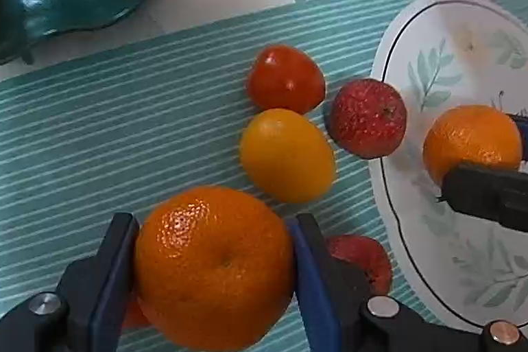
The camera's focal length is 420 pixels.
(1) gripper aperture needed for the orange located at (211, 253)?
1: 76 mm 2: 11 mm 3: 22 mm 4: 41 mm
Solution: 4
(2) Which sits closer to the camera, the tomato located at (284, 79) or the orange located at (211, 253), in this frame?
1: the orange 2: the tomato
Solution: 1
